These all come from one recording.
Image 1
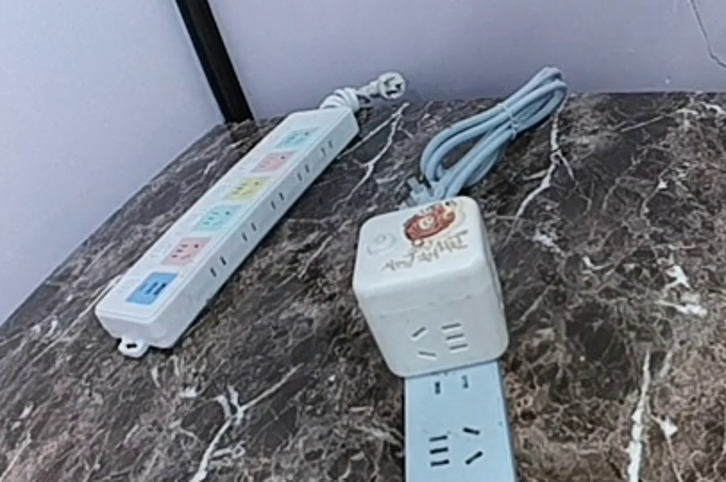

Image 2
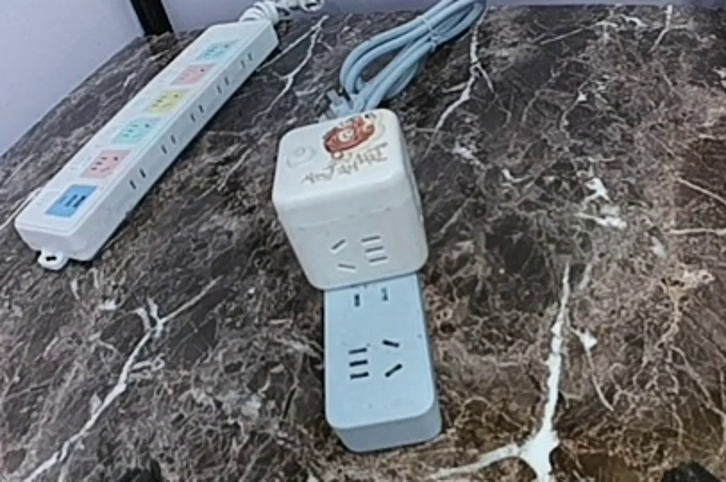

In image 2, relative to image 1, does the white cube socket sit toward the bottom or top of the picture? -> top
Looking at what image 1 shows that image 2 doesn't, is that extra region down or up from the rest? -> up
